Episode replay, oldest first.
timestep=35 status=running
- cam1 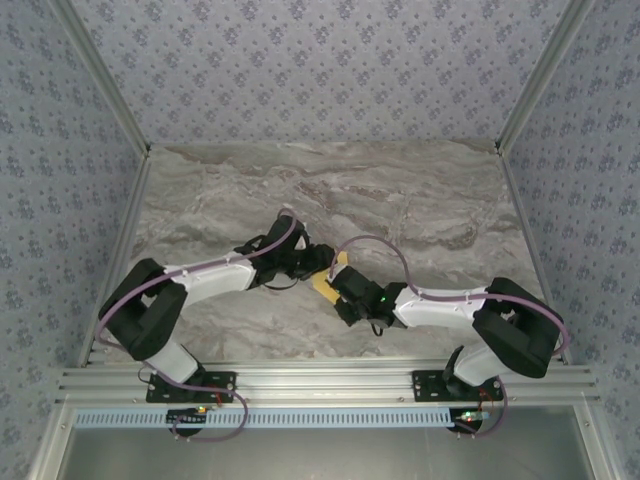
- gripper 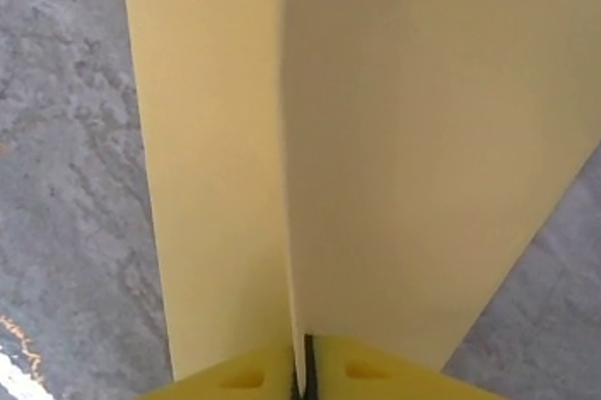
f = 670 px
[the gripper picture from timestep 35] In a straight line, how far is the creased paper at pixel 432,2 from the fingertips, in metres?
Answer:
0.061 meters.
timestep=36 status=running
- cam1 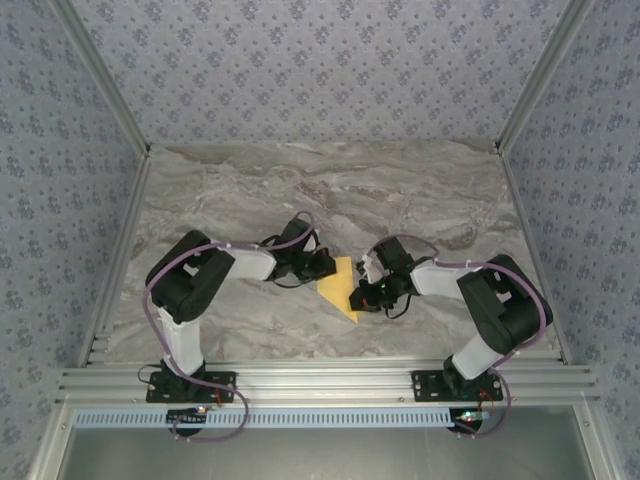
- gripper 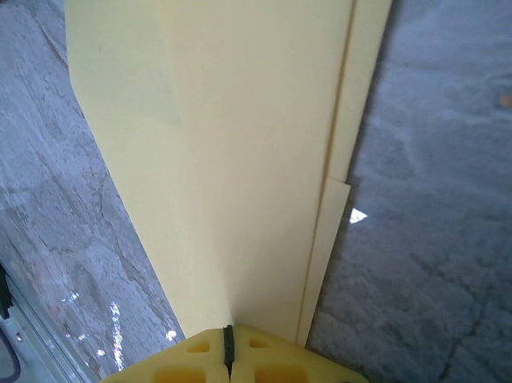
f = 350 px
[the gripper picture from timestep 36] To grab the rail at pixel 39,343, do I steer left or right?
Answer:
Left.
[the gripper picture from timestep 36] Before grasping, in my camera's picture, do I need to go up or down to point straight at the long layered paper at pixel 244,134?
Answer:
Up.
